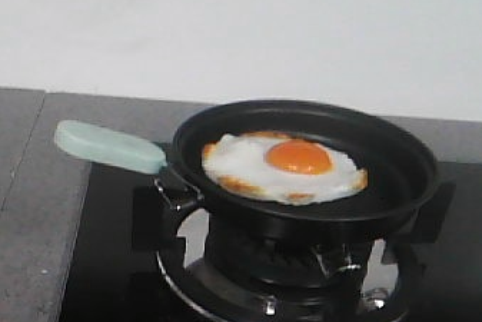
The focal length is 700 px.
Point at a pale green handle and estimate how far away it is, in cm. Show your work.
Location: (90, 142)
Edge pixels: (54, 133), (165, 161)
Size in the image = √((165 − 54)² + (161 − 133)²) = 114 px
Real size ≈ 6.4 cm
Depth = focal length × real size / size in the image = 700 × 6.4 / 114 = 39.3 cm
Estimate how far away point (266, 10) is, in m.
0.652
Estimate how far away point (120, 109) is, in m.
0.678
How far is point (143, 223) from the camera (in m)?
0.450
